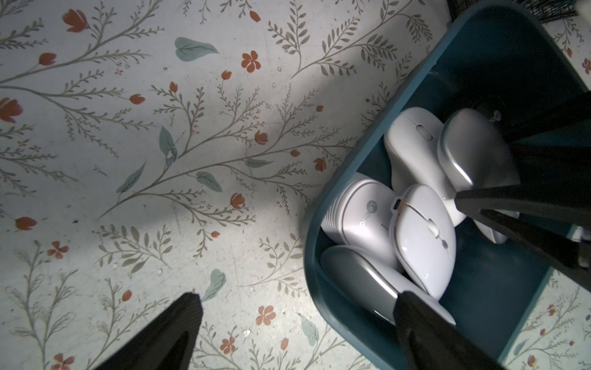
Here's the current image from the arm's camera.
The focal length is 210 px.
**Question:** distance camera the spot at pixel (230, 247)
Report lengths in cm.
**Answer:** 17.0 cm.

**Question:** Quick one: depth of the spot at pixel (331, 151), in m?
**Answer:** It's 0.188 m away.

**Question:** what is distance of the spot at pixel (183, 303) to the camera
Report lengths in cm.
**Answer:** It's 8.5 cm away.

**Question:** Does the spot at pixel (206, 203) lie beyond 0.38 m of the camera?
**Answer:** no

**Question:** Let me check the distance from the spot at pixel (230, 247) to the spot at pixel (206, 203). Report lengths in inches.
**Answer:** Best guess: 1.5 in.

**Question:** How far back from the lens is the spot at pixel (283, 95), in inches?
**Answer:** Roughly 7.1 in.

